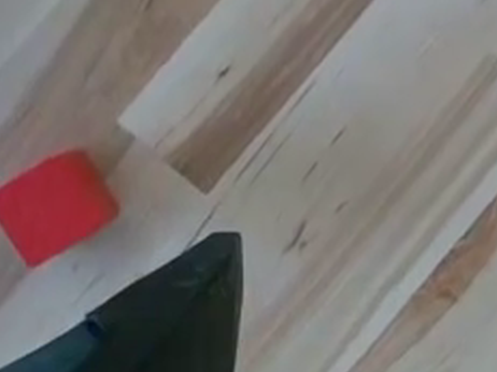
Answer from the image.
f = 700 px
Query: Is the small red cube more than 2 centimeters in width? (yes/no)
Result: yes
